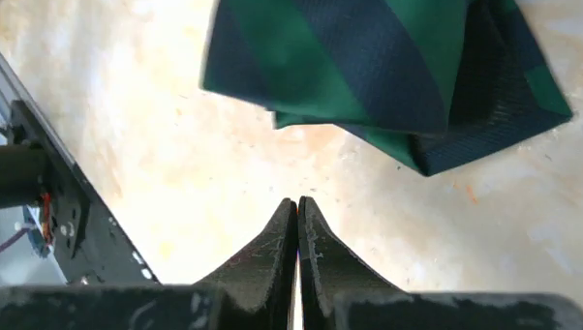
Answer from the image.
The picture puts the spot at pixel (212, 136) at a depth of 25.5 cm.
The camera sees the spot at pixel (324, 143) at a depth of 19.8 cm.
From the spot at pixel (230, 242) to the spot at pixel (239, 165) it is 4.9 cm.
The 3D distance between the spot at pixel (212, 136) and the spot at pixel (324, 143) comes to 8.5 cm.
